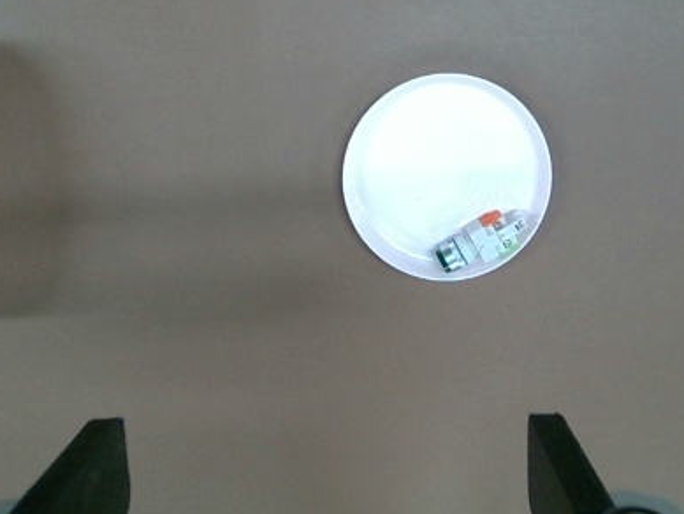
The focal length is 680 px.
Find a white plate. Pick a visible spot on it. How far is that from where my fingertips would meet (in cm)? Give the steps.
Where the fingertips would meet: at (328, 428), depth ≈ 16.4 cm
White plate: at (449, 150), depth ≈ 61.2 cm
Ahead = object depth - fingertip depth = 61.2 - 16.4 = 44.8 cm
Right of the fingertips ≈ 7.9 cm
Down from the fingertips ≈ -8.7 cm
Total distance = √(ahead² + right² + down²) = √(44.8² + 7.9² + (-8.7)²) = 46.3 cm
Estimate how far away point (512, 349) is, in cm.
63.9
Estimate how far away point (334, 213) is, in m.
0.62
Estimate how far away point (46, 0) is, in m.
0.60
